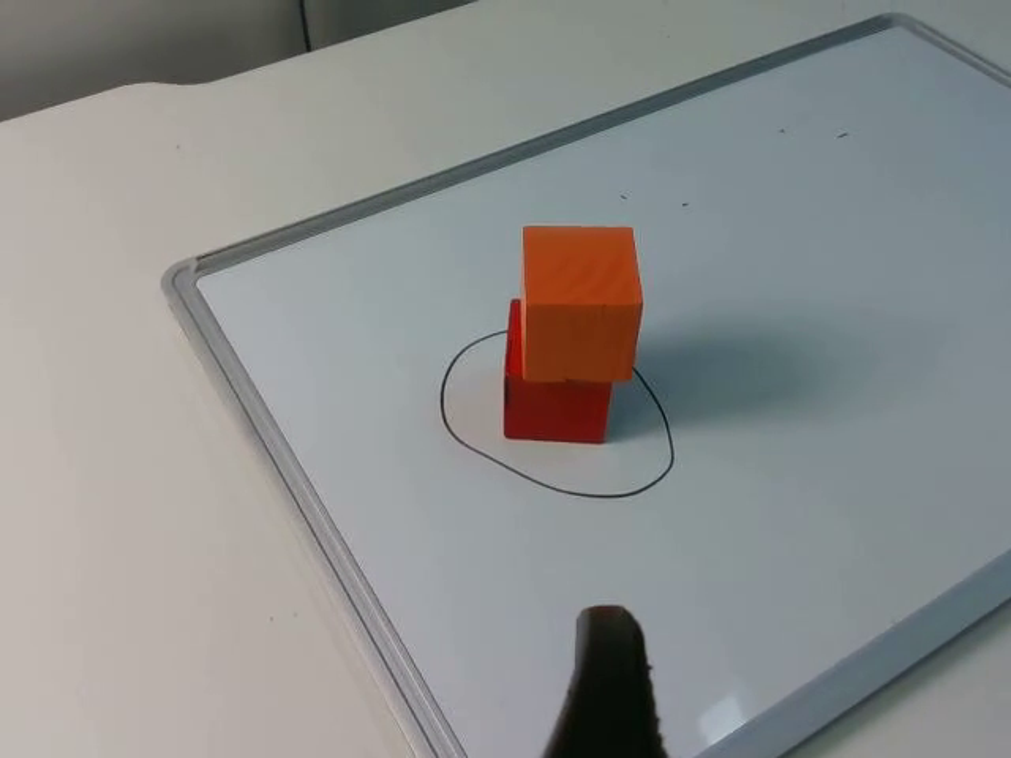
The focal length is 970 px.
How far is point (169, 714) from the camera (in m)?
0.393
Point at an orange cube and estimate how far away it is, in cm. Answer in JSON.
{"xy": [580, 269], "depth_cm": 41.1}
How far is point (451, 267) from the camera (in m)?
0.566
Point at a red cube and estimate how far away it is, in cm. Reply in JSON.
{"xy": [553, 411], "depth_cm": 46.0}
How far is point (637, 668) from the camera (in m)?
0.097
